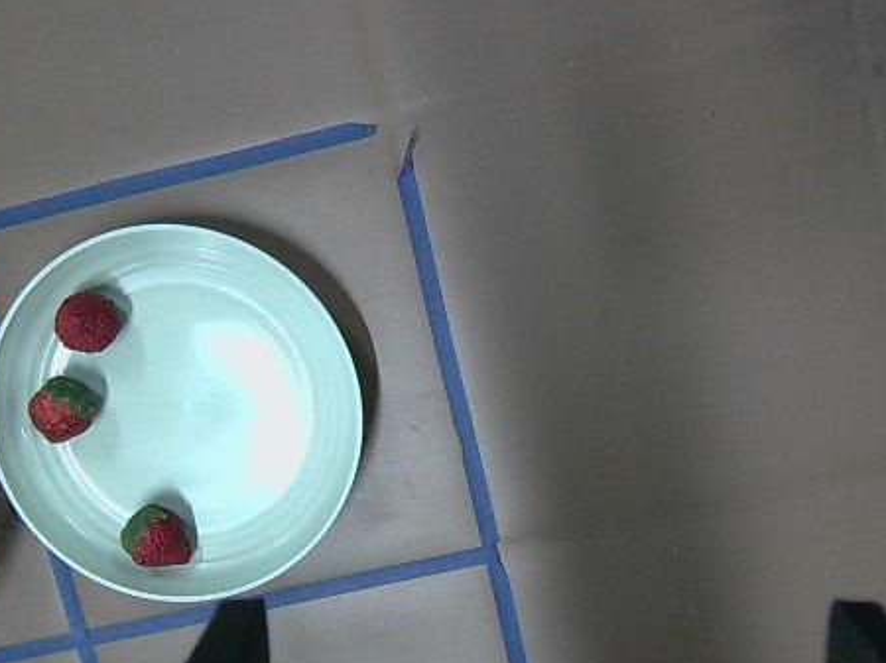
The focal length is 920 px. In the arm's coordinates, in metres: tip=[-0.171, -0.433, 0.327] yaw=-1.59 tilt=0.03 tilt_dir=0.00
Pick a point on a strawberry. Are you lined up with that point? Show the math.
Strawberry: at (156, 538)
Spot straight below the gripper: (501, 292)
Error right in the picture ≈ -0.179 m
Error up in the picture ≈ -0.121 m
Picture right, in the arm's axes = (cos(yaw), sin(yaw)) = (cos(-1.59), sin(-1.59)) = (-0.019, -1.000)
Picture up, in the arm's axes = (-sin(yaw), cos(yaw)) = (1.000, -0.019)
Move = error right * picture right + error up * picture up = -0.179 * (-0.019, -1.000) + (-0.121) * (1.000, -0.019) = (-0.118, 0.181) m
Target = tip + move = (-0.171, -0.433) + (-0.118, 0.181) = (-0.289, -0.252) m
Length of the move = sqrt((-0.118)^2 + 0.181^2) = 0.216 m
Lined up (within 0.02 m)? 0.216 >= 0.02, so no
